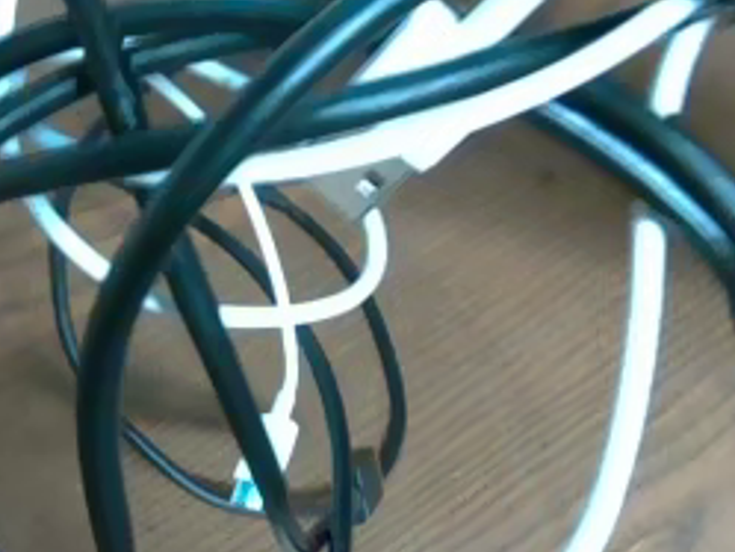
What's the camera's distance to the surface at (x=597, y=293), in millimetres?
404 millimetres
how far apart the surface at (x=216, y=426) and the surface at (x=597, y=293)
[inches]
6.7 inches
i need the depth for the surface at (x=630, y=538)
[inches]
13.9 inches
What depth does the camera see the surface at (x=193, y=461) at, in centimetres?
31.5 centimetres
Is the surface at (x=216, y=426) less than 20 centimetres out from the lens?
Nope
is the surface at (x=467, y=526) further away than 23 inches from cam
Nope
